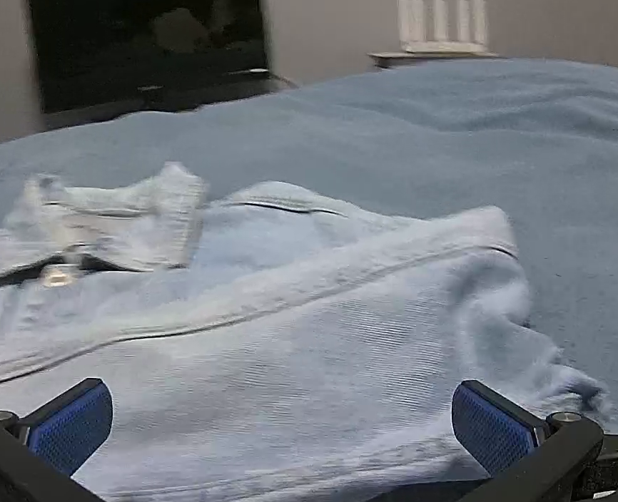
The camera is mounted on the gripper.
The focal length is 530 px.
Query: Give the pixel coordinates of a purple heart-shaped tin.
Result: purple heart-shaped tin not visible
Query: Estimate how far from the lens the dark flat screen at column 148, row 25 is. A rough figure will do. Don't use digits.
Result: one hundred fifty-six centimetres
